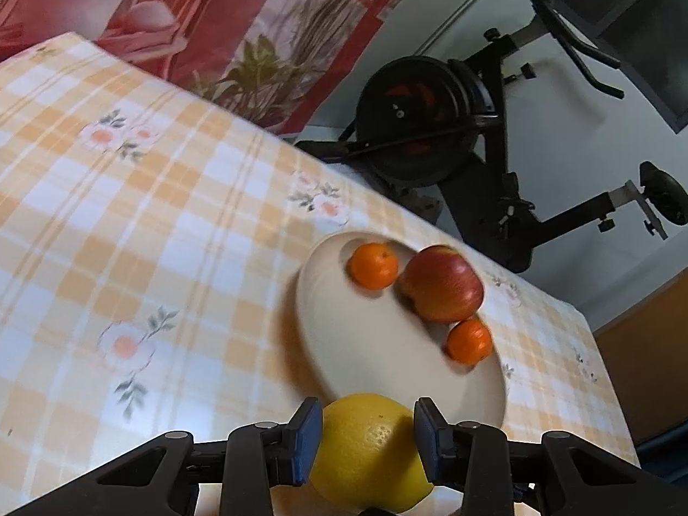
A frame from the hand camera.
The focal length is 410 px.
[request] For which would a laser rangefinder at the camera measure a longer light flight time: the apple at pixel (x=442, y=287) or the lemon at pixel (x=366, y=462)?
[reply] the apple
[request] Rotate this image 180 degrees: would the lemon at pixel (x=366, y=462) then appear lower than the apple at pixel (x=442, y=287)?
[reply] no
